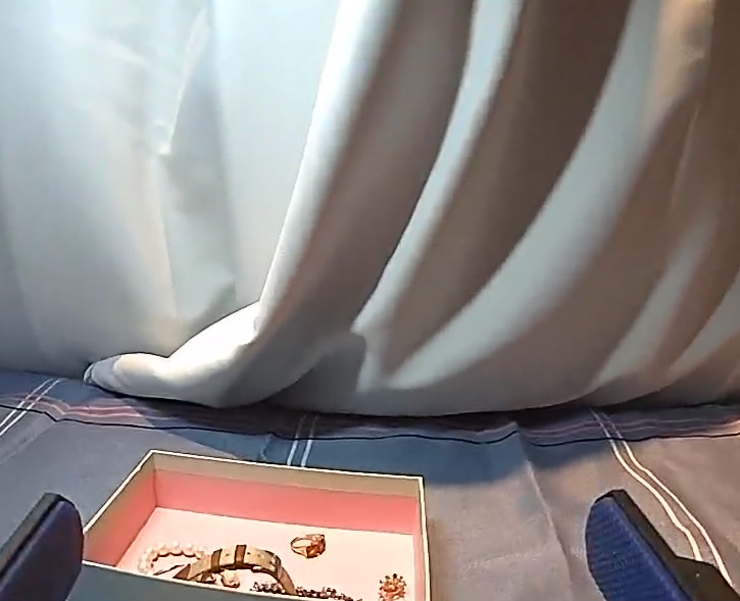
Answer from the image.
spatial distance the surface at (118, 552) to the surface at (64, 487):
12.0 cm
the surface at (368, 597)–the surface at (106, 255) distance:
42.6 cm
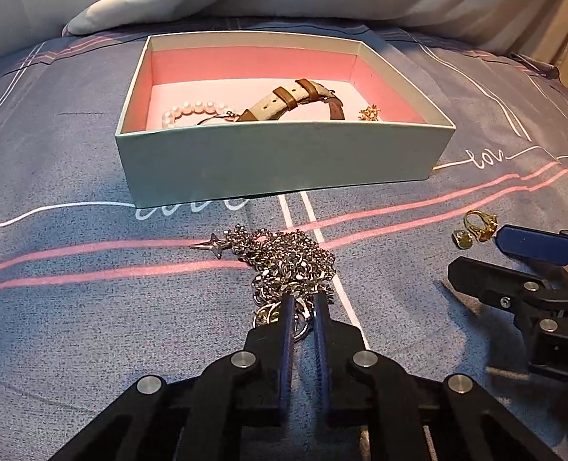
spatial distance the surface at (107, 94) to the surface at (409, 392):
28.7 cm
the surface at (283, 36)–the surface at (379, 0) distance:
24.5 cm
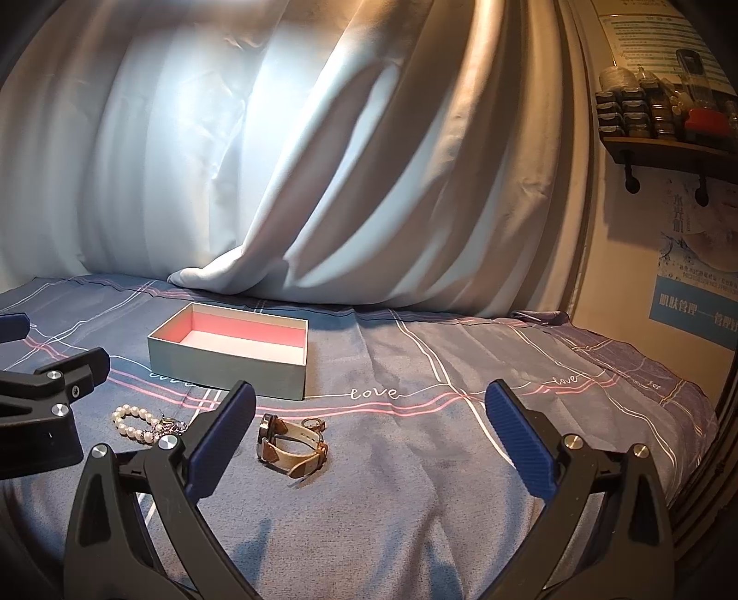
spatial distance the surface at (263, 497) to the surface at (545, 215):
88.2 cm
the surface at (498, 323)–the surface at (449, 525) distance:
62.7 cm
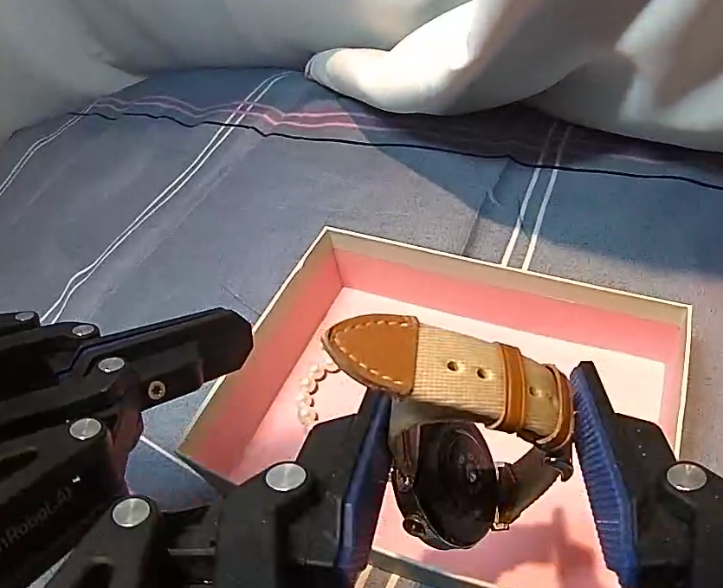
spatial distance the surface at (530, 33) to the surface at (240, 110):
33.9 cm
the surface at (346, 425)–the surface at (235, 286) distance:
25.8 cm
